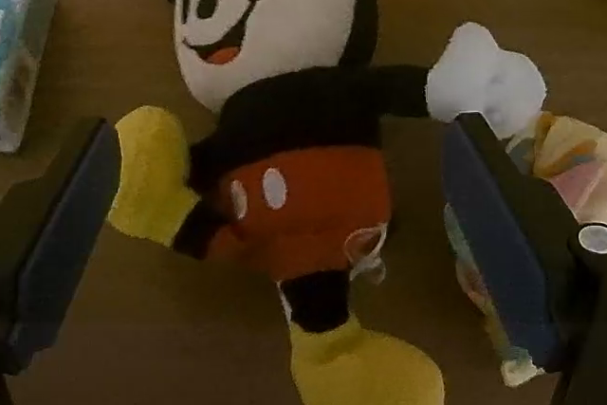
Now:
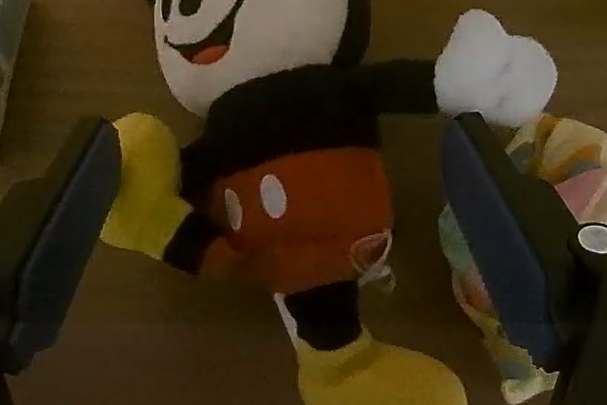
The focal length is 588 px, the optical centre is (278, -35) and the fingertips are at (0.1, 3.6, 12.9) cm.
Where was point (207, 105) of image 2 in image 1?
[221, 102]
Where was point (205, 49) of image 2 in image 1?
[219, 50]
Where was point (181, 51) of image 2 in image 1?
[198, 51]
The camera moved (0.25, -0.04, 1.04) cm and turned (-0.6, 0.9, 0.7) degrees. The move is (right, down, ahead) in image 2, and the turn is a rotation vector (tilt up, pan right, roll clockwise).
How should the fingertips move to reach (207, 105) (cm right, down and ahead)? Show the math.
In image 1: (221, 102)
Lens distortion: too large to triangulate
Depth by eye ≈ 13.5 cm
Right of the camera = (x - centre x) × depth / focal length = (207 - 278) × 13.5 / 588 = -1.6 cm
Down from the camera = (y - centre y) × depth / focal length = (105 - (-35)) × 13.5 / 588 = 3.2 cm
From the fingertips = (right, down, depth) - fingertips = (-1.6, 3.2, 13.5) - (0.1, 3.6, 12.9) = (-1.7, -0.4, 0.6) cm
If I closed now, would that point be between the fingertips? maybe
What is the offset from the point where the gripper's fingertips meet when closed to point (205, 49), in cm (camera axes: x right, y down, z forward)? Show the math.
In image 1: (219, 50)
Lens distortion: small
Without the rotation = (219, 50) rotated by (0.6, -0.9, -0.7) degrees = (211, 45)
Shift in x = 211 - 205 = 6 px, too small to triangulate
Depth by eye ≈ 13.5 cm
Right of the camera = (x - centre x) × depth / focal length = (205 - 278) × 13.5 / 588 = -1.7 cm
Down from the camera = (y - centre y) × depth / focal length = (49 - (-35)) × 13.5 / 588 = 1.9 cm
From the fingertips = (right, down, depth) - fingertips = (-1.7, 1.9, 13.5) - (0.1, 3.6, 12.9) = (-1.8, -1.7, 0.6) cm
If I closed now, would that point be between the fingertips? maybe
